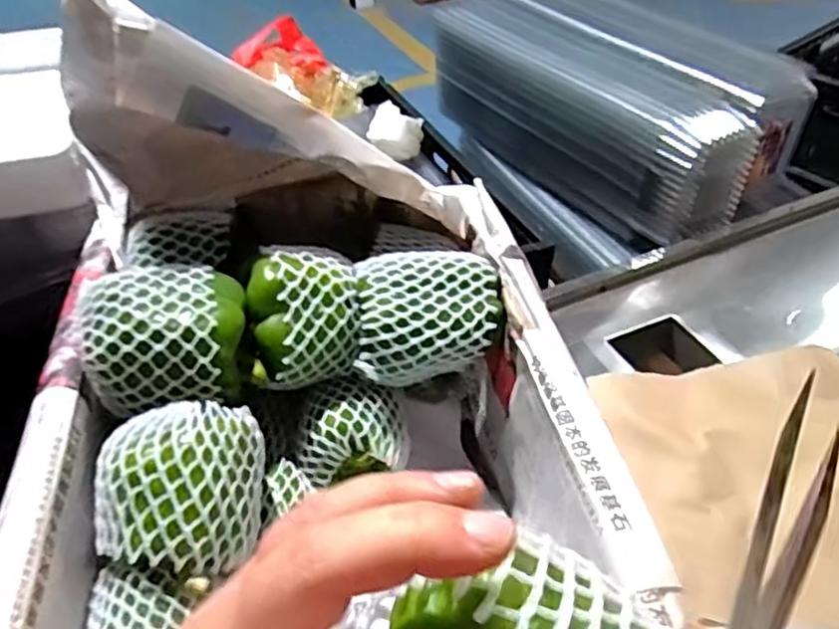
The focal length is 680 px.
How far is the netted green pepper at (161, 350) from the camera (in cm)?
48.0
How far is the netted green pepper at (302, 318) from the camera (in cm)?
52.8
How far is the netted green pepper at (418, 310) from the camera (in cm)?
53.5
